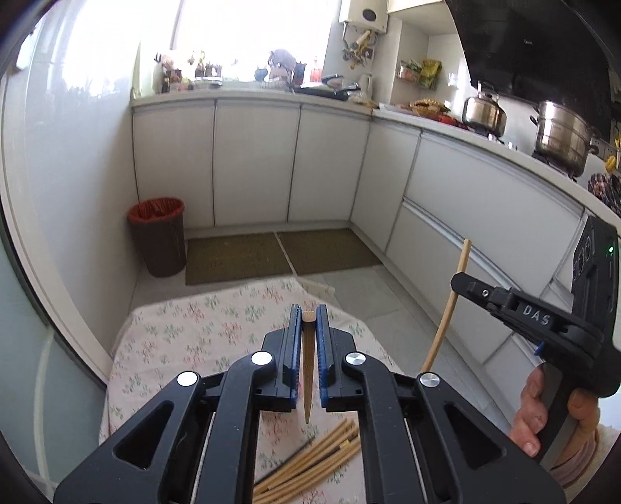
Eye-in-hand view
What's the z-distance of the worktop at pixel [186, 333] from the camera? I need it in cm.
Depth: 46.0 centimetres.

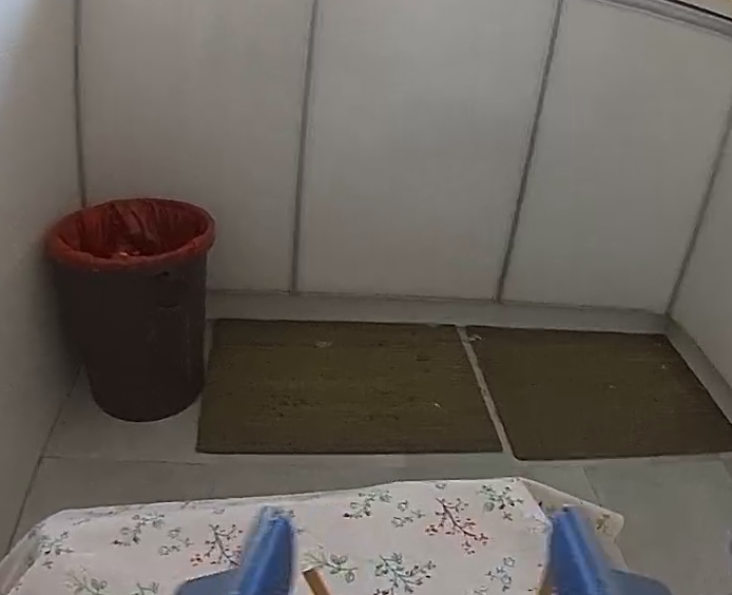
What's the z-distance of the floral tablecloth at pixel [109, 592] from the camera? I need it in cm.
Depth: 45.5 centimetres.

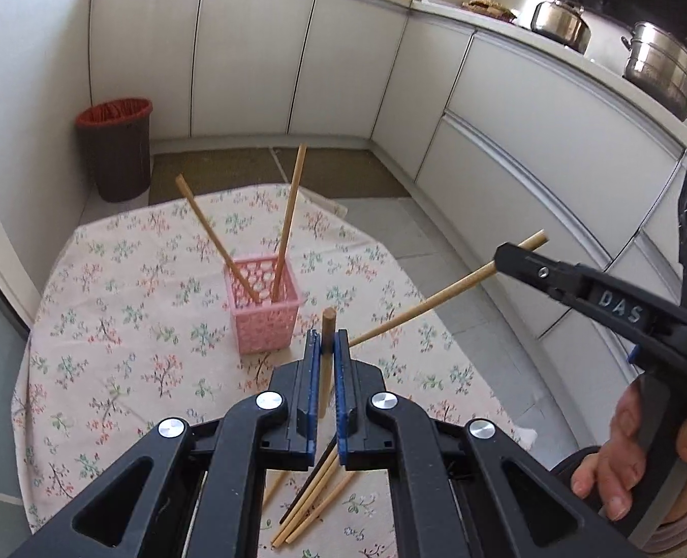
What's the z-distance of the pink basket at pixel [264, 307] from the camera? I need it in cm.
Depth: 30.8 centimetres.

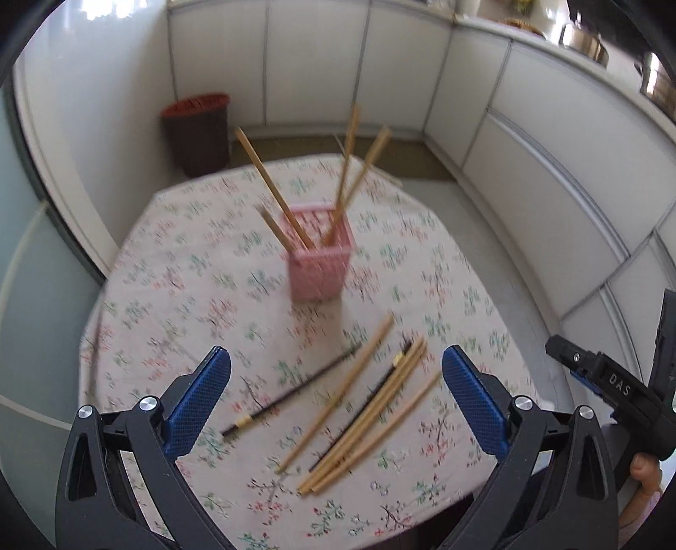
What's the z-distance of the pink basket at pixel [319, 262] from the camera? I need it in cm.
Depth: 27.6 centimetres.

